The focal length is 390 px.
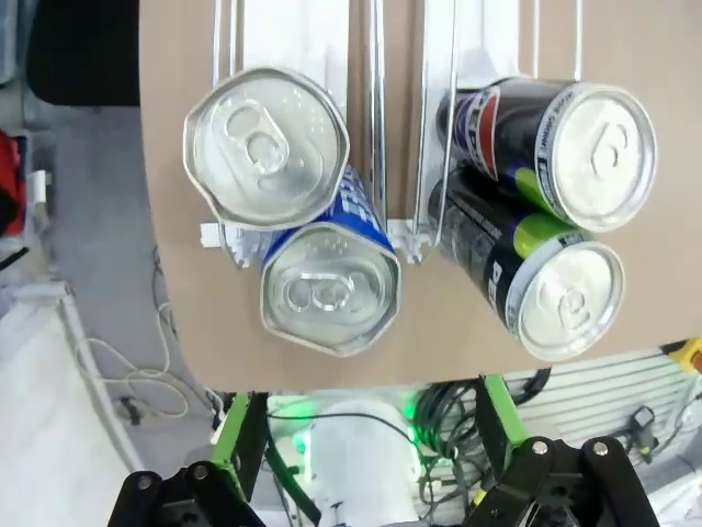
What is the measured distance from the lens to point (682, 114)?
0.254 metres

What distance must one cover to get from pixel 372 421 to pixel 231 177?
1.428ft

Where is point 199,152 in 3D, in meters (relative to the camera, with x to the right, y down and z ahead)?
(-0.049, -0.041, 0.112)

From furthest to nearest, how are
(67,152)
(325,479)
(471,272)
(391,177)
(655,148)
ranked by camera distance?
(67,152) → (325,479) → (391,177) → (471,272) → (655,148)

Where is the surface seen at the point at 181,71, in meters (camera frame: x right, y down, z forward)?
(-0.115, -0.138, 0.215)

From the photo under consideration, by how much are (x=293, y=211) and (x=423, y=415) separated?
455mm

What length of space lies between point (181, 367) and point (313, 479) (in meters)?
1.108

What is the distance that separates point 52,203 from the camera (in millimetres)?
1069

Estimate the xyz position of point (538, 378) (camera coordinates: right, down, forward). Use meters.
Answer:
(0.271, 0.143, 0.547)

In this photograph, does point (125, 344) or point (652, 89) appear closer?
point (652, 89)

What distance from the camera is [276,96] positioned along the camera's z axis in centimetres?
10.7

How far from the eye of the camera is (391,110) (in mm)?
241

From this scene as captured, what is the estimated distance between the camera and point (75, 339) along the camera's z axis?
4.134 feet

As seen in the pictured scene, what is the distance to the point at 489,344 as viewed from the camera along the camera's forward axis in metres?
0.338

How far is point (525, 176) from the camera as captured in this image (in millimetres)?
138

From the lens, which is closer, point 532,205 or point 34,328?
point 532,205

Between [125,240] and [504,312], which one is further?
[125,240]

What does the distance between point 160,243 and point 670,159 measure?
44.1 cm

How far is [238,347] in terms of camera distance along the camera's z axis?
313 mm

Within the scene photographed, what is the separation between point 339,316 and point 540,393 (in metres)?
0.544

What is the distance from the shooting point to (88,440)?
129.2 cm

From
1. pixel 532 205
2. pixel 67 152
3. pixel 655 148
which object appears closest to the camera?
pixel 655 148

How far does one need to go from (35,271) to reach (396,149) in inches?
60.65
